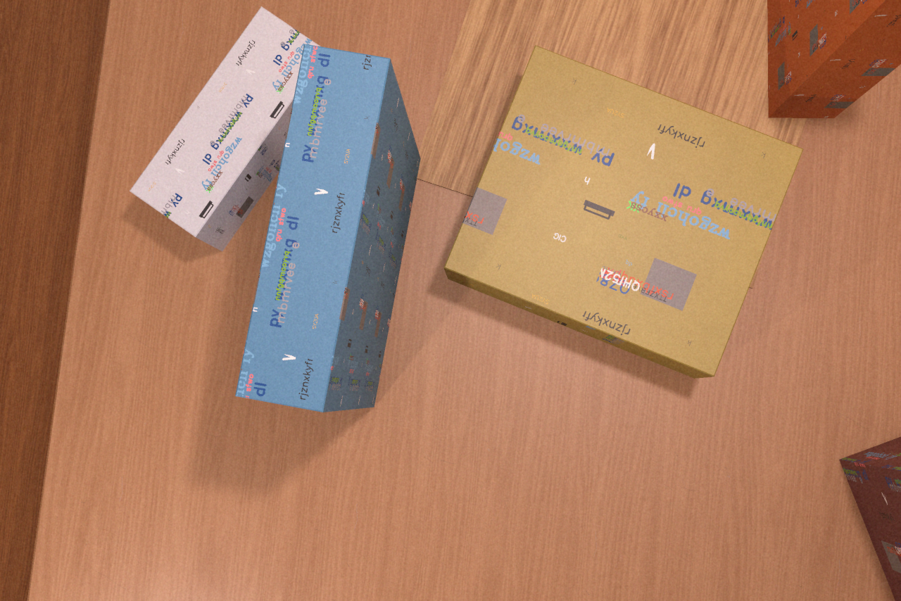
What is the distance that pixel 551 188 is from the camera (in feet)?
2.836

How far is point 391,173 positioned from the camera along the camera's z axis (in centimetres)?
77.3

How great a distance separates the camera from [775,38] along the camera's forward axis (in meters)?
0.928

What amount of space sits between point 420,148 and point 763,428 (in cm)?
36.2

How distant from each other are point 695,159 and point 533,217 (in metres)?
0.129

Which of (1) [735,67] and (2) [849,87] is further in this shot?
(1) [735,67]

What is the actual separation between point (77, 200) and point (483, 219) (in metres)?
1.153

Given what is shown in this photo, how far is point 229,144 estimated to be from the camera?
2.873 ft

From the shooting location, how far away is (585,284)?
858 millimetres

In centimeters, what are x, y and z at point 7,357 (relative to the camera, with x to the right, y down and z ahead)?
(-69.9, 9.0, 181.5)

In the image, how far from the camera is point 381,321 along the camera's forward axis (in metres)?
0.877

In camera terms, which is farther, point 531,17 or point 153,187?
point 531,17

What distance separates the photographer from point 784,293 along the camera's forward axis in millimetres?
940

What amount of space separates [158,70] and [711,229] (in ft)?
1.571

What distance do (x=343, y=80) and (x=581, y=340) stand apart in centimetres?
35.9

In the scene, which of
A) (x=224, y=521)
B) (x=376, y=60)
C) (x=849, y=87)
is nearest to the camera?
(x=376, y=60)

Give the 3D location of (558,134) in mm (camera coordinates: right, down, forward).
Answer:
(81, -125, 868)

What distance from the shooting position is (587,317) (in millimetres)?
856

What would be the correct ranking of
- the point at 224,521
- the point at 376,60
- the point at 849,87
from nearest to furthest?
1. the point at 376,60
2. the point at 849,87
3. the point at 224,521

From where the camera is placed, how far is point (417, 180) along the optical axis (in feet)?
3.144

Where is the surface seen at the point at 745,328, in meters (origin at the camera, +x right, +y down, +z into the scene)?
(0.241, 0.023, 0.939)

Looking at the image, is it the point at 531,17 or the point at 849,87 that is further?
the point at 531,17

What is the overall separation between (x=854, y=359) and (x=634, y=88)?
0.948 ft
